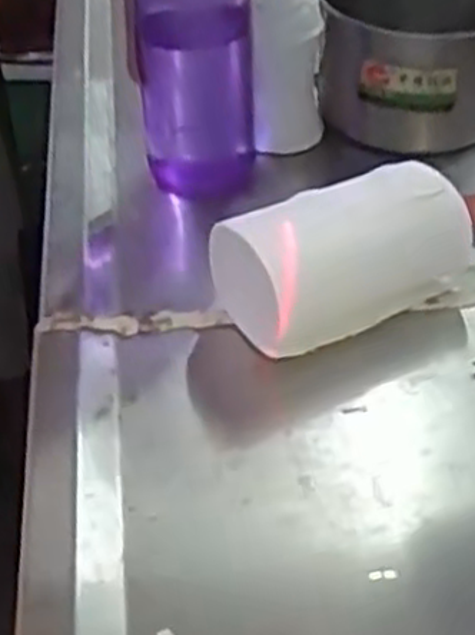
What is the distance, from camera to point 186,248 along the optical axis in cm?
69.0

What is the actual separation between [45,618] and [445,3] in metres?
0.49

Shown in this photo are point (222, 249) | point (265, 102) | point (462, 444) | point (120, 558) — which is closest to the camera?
point (120, 558)

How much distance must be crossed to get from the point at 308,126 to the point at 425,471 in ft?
0.93

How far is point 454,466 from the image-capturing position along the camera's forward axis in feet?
1.58

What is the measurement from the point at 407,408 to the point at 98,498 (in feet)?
0.54

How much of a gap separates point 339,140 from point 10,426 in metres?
0.78

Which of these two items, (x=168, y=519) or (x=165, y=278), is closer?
(x=168, y=519)

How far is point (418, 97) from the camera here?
0.65m

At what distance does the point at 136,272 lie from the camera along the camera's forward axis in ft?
2.35

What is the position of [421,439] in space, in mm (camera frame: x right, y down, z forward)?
(91, 61, 497)

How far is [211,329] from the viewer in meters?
0.56

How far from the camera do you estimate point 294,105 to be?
2.163ft

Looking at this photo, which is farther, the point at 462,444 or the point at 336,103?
the point at 336,103

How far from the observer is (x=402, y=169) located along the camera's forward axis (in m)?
0.57

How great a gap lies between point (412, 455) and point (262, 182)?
0.887 ft

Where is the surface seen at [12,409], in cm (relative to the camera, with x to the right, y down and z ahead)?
(-29.2, 12.0, 133.2)

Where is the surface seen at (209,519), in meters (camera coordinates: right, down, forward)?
(-0.013, 0.093, 0.463)

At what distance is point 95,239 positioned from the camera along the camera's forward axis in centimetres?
70.7

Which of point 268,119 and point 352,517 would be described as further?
point 268,119

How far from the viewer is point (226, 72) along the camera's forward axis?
0.61 meters

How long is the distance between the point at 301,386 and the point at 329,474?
69 mm

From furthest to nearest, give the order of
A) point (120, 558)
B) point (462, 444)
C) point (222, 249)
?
point (222, 249) > point (462, 444) > point (120, 558)
